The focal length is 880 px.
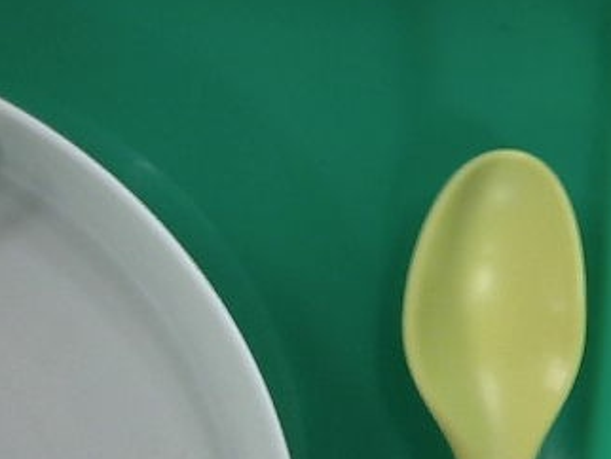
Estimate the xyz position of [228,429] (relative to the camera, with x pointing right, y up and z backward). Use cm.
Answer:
(-1.4, -3.8, -17.2)

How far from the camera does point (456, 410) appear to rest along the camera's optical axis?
0.530 ft

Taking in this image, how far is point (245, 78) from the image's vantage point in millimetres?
176

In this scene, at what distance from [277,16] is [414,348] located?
7.0 cm

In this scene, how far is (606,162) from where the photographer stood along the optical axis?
0.177 m

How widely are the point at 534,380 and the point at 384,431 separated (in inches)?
1.44

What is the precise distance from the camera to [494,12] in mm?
173

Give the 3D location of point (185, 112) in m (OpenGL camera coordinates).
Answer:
(-0.024, 0.023, -0.177)

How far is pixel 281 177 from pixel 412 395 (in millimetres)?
53

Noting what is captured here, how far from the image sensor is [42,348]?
176mm

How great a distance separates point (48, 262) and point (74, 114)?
0.030m

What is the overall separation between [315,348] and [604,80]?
0.081 metres

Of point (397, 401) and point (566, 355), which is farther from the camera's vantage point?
point (397, 401)

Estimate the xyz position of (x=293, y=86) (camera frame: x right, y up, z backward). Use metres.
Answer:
(-0.002, 0.029, -0.176)

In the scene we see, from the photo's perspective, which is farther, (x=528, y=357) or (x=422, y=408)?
(x=422, y=408)

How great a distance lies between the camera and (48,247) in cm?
17.2

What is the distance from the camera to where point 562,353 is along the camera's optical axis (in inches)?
6.40

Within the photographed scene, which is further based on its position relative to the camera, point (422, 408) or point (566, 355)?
point (422, 408)

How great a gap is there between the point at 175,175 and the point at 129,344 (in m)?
0.034

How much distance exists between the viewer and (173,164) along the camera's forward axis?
0.179 m

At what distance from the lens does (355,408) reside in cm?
18.3
